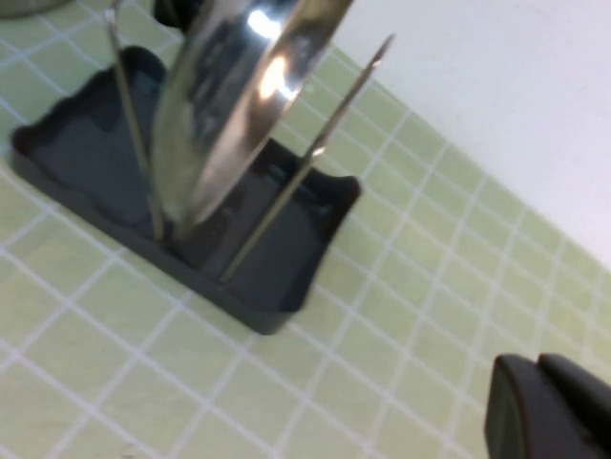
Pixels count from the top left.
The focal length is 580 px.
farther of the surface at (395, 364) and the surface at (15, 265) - The surface at (395, 364)
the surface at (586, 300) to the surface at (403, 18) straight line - 0.30 m
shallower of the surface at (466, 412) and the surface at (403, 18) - The surface at (466, 412)
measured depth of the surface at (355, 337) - 0.40 m
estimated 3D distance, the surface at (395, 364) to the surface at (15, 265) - 0.25 m
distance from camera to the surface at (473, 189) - 0.54 m
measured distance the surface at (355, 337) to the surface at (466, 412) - 0.10 m
